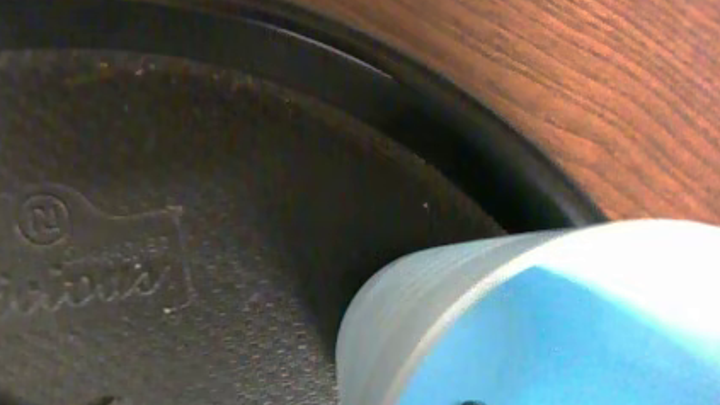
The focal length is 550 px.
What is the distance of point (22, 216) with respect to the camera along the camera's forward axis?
137 mm

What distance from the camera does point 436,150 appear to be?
15.8cm

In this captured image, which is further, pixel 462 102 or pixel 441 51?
pixel 441 51

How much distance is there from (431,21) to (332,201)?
6.2cm

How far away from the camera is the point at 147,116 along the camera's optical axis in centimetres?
14.6

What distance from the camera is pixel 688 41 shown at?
0.19 metres

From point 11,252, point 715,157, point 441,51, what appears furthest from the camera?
point 715,157

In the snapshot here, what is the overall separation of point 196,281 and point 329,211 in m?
0.04

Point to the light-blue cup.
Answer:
(632, 344)

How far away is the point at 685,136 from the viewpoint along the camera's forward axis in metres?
0.19

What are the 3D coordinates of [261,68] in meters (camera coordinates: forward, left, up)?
(0.151, 0.027, 0.037)

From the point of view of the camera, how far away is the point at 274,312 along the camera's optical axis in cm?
15.3

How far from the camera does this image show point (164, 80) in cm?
14.7

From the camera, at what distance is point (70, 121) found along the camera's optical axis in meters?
0.14

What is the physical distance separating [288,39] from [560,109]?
8.8cm

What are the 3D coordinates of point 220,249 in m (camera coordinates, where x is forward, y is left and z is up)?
(0.150, 0.039, -0.013)

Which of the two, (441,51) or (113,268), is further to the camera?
(441,51)

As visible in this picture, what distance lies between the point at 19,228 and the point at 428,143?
0.373ft
